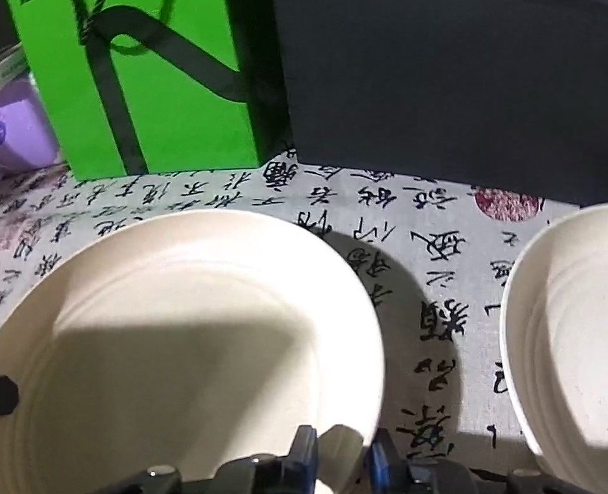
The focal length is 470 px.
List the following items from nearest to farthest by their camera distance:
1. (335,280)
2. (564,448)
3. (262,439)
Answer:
(564,448)
(262,439)
(335,280)

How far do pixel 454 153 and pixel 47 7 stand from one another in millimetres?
296

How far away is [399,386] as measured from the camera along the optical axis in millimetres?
186

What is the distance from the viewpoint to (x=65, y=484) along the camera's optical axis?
0.560 feet

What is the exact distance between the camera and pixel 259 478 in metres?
0.085

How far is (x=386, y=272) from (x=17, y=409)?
20.2 centimetres

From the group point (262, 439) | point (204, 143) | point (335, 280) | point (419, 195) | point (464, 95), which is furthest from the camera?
point (204, 143)

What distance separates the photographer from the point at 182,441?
181mm

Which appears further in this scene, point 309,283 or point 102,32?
point 102,32

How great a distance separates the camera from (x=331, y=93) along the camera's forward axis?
0.278 m

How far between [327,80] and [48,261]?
0.216 meters

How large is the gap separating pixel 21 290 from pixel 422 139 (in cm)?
27.6

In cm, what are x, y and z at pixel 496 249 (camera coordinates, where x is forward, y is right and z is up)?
(23.5, 10.1, 0.1)

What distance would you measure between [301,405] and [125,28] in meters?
0.258

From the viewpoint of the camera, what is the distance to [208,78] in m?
0.289

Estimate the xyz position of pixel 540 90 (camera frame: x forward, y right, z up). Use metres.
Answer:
(0.221, 0.124, 0.090)

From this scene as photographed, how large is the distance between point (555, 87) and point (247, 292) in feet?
0.643

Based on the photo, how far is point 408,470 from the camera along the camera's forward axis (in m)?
0.092

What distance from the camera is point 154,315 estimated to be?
235 millimetres

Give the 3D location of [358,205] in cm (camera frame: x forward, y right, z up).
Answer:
(27.3, 3.2, 2.4)

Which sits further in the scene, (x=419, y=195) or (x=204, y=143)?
(x=204, y=143)

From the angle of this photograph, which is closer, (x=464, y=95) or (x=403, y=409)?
(x=403, y=409)

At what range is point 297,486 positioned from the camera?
0.300ft
